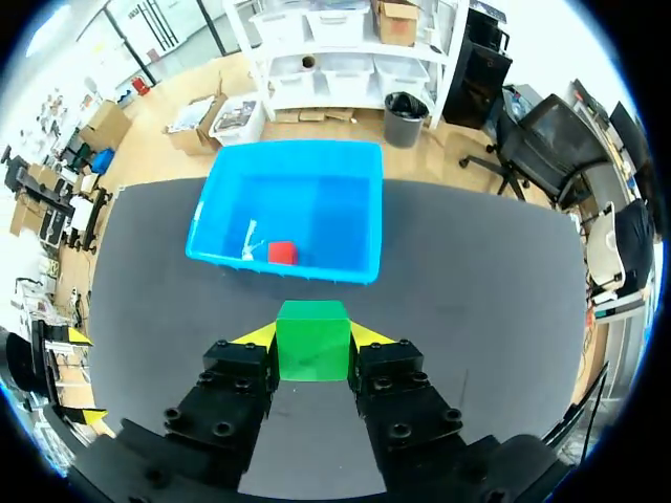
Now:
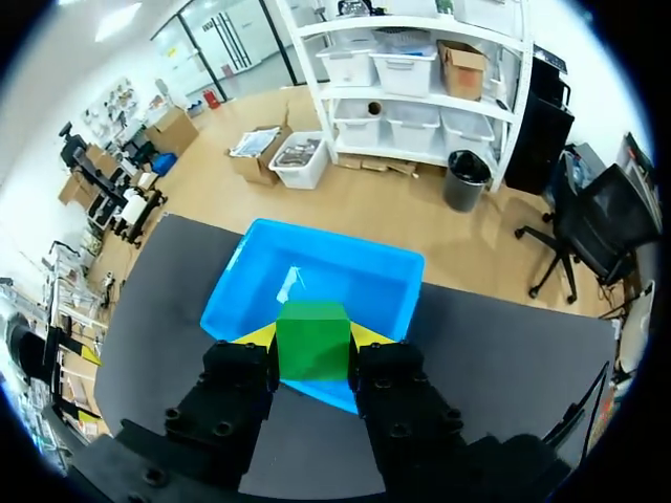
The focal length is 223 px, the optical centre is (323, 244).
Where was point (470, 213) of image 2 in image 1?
[412, 148]
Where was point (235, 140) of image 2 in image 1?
[170, 119]
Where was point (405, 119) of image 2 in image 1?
[339, 69]
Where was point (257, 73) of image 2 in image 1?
[184, 51]
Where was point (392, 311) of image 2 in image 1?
[361, 204]
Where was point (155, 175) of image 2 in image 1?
[96, 175]
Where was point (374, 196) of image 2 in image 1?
hidden
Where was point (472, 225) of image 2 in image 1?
[416, 159]
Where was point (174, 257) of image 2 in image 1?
[140, 222]
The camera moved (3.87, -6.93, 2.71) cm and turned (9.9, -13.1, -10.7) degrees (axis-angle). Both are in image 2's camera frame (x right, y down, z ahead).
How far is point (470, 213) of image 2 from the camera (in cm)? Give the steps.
In image 1: (412, 148)
Lens distortion: too large to triangulate
Depth ≈ 104.6 cm
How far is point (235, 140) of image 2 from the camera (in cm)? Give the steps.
In image 1: (170, 119)
Lens distortion: too large to triangulate
Depth ≈ 206.8 cm
